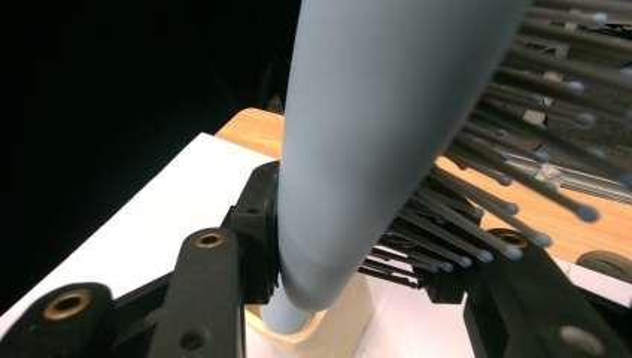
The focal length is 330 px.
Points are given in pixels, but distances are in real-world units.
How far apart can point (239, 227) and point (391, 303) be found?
24.9cm

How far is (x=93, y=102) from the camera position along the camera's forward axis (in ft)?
3.073

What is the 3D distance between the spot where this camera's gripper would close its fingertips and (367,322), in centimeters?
21.3

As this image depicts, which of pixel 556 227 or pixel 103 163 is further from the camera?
pixel 103 163

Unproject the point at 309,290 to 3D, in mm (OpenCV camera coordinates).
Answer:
(-2, 29, 86)

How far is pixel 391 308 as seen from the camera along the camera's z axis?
11.32 inches

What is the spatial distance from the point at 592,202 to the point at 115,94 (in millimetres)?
1146

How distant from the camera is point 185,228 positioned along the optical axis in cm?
41.3

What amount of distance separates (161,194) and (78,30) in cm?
71.5

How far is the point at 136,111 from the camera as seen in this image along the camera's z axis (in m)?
1.060

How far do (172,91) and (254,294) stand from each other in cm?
123.6

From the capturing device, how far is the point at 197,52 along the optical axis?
1.205 metres

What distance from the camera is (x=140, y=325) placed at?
0.206ft

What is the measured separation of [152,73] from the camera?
107.5 cm

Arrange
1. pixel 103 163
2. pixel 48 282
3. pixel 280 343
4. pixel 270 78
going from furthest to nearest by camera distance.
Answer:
pixel 270 78 → pixel 103 163 → pixel 48 282 → pixel 280 343

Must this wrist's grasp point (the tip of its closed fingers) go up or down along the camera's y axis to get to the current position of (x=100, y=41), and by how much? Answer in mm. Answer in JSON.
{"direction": "up", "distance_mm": 399}

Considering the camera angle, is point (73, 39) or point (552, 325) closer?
point (552, 325)

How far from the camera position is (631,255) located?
0.282m

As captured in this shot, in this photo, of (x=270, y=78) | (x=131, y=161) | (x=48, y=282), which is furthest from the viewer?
(x=270, y=78)

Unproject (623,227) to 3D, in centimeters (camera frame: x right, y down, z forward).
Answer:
(28.5, 4.5, 29.8)

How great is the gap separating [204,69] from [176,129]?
25.9 cm

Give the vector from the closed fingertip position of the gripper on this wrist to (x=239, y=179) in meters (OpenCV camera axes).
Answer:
(-0.114, -0.005, 0.336)

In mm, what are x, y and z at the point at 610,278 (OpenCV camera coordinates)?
(237, 80, 259)

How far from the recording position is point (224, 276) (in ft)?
0.204

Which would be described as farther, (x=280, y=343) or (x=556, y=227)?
(x=556, y=227)

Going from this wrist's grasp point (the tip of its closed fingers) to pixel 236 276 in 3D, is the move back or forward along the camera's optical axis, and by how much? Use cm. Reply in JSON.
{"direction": "back", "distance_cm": 5.0}

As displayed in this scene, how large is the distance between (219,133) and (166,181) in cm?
12.7
